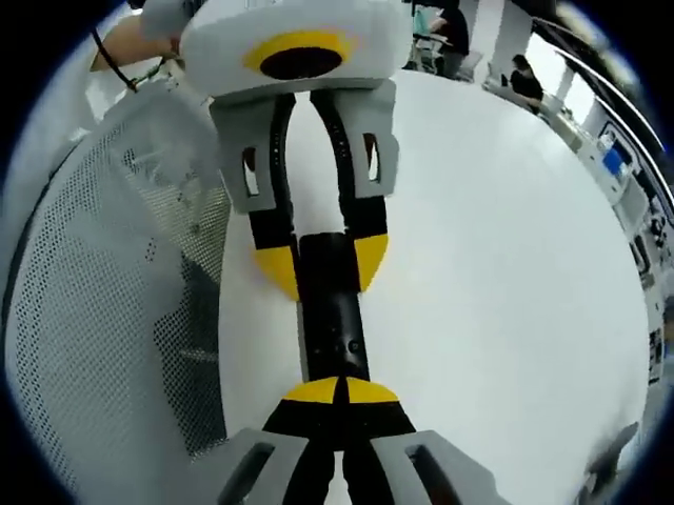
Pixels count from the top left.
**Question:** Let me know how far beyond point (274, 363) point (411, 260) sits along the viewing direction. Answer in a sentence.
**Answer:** From the camera, point (411, 260) is more distant than point (274, 363) by 0.035 metres.

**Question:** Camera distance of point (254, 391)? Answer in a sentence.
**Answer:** In this image, the depth of point (254, 391) is roughly 0.128 metres.

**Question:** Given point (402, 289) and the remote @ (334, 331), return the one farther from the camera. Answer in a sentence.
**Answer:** Between point (402, 289) and the remote @ (334, 331), the object deeper in the scene is point (402, 289).

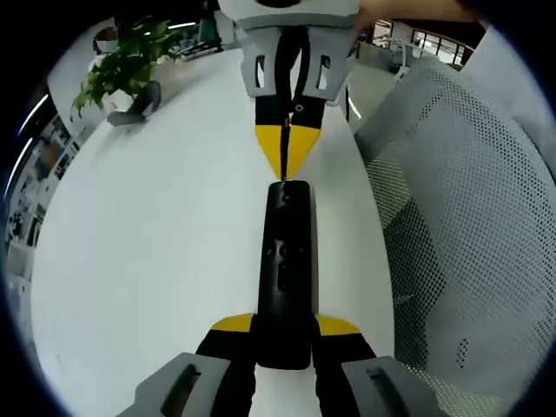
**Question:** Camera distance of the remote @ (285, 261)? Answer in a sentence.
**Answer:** In this image, the depth of the remote @ (285, 261) is roughly 0.126 metres.

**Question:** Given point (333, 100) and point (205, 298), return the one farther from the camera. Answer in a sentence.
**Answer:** Between point (333, 100) and point (205, 298), the object deeper in the scene is point (205, 298).

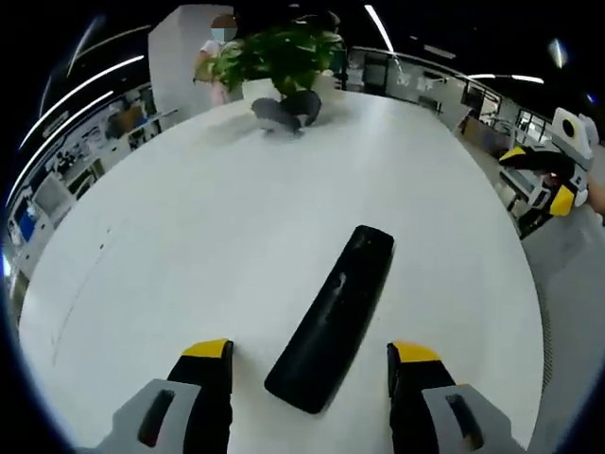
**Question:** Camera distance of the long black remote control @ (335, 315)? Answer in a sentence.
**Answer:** In this image, the depth of the long black remote control @ (335, 315) is roughly 0.123 metres.

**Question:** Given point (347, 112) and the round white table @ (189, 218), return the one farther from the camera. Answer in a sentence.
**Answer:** Between point (347, 112) and the round white table @ (189, 218), the object deeper in the scene is point (347, 112).

